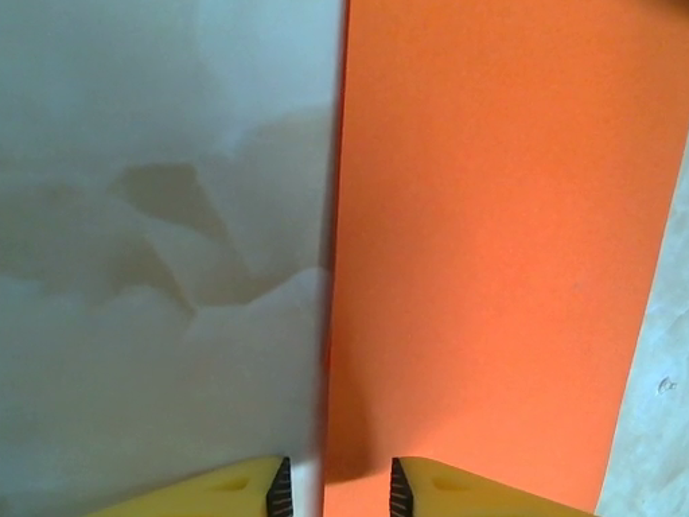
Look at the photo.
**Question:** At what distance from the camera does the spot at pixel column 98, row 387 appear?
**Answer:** around 6.8 centimetres

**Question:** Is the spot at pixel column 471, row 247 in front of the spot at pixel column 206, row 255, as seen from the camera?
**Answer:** no

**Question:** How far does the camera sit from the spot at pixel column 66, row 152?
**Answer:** around 5.8 centimetres

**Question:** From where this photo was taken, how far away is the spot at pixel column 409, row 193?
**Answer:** around 8.6 centimetres

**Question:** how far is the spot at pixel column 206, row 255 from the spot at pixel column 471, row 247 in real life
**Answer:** around 5.0 centimetres

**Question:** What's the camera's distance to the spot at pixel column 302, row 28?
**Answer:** around 6.9 centimetres

